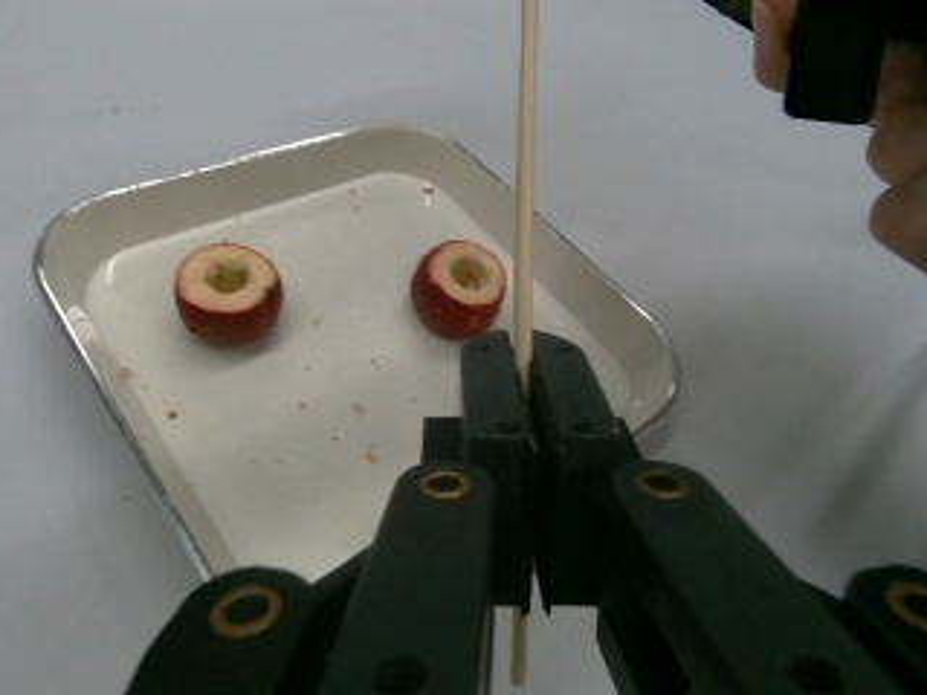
Operator: Not the length, the width: how wide is the fruit near 227,282? Reply in plain English.
Robot: The real-world width of the fruit near 227,282 is close to 2.8 cm.
Operator: Next, the distance between the fruit near 227,282 and the metal tray near 270,427. Reply in plain English.
Robot: The distance of the fruit near 227,282 from the metal tray near 270,427 is about 4.6 cm.
